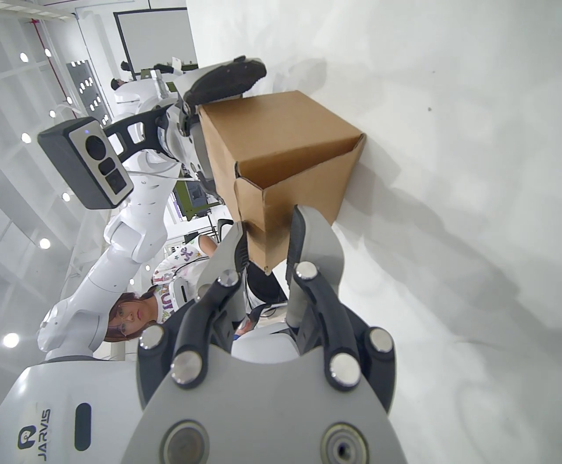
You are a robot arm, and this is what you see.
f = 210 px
measured depth of the spot at (478, 413) - 10 centimetres
the brown cardboard carton at pixel (282, 132) depth estimate - 12 centimetres
distance from camera to the spot at (326, 13) - 12 centimetres
the spot at (263, 175)/the spot at (454, 91) closer to camera - the spot at (454, 91)
